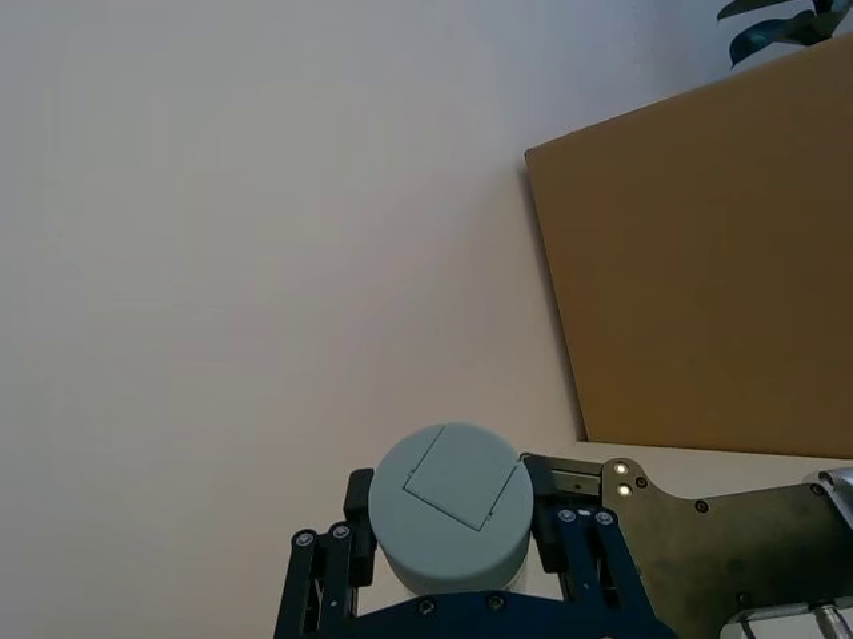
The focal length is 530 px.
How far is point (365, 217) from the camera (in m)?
0.63
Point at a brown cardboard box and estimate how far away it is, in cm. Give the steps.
Pixel: (695, 212)
Edge pixels: (689, 93), (689, 446)
Size in pixels = 446 - 93 = 353 px
Physical size ≈ 52.6 cm
Distance from the camera = focal length × physical size / size in pixels = 530 × 52.6 / 353 = 79.0 cm
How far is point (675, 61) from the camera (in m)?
1.61
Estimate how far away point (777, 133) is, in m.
0.64
